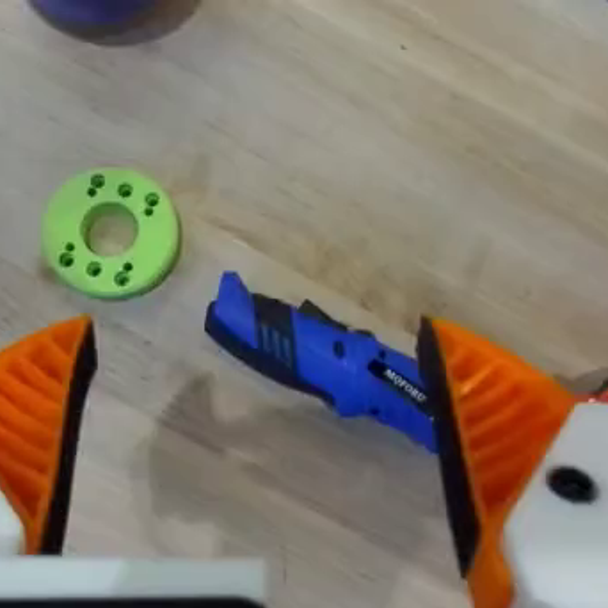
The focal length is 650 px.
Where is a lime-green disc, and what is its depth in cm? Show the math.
Location: (107, 276)
Edge pixels: (43, 232), (178, 232)
Size in pixels = 178 - 43 = 135 px
Actual size ~ 8.8 cm
Depth = focal length * actual size / size in pixels = 650 * 8.8 / 135 = 42.4 cm
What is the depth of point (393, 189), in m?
0.466
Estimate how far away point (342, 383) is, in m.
0.405
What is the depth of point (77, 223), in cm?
42.6
